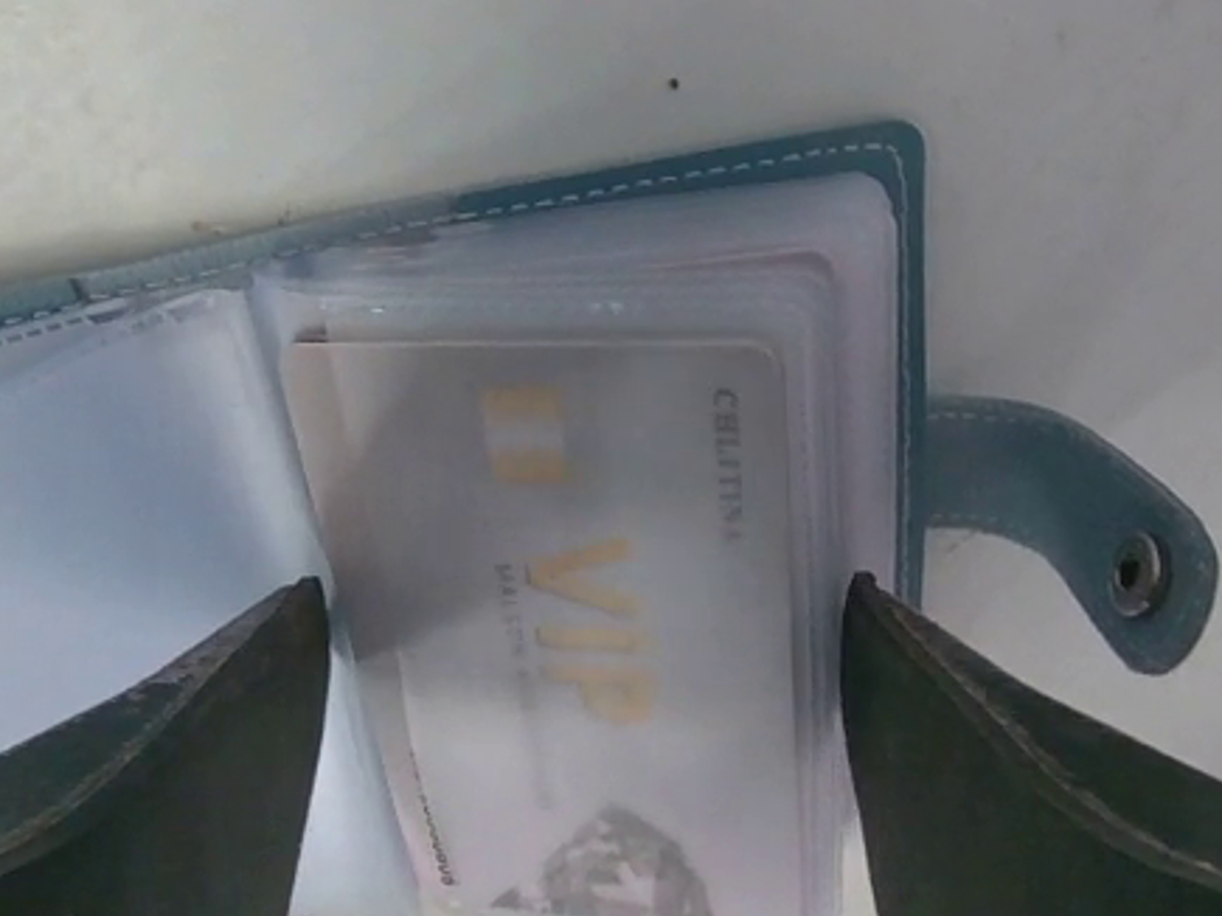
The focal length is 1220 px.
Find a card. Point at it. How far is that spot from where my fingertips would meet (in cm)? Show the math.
Where the fingertips would meet: at (582, 610), depth ≈ 14.9 cm
Card: at (546, 479), depth ≈ 12.9 cm
Ahead = object depth - fingertip depth = 12.9 - 14.9 = -2.0 cm
Right of the fingertips ≈ -0.4 cm
Down from the fingertips ≈ -1.6 cm
Total distance = sqrt(ahead^2 + right^2 + down^2) = sqrt((-2.0)^2 + (-0.4)^2 + (-1.6)^2) = 2.6 cm
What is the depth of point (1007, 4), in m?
0.146
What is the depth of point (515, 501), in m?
0.131
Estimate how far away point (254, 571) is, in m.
0.148
